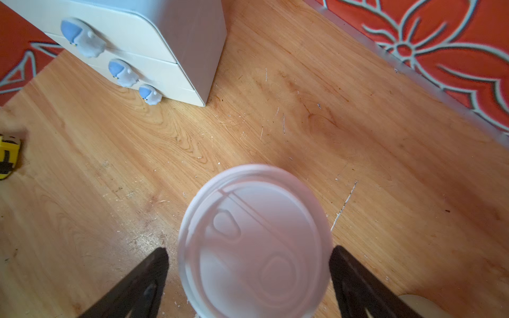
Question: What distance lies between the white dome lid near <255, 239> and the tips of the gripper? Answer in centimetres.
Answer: around 1.0 centimetres

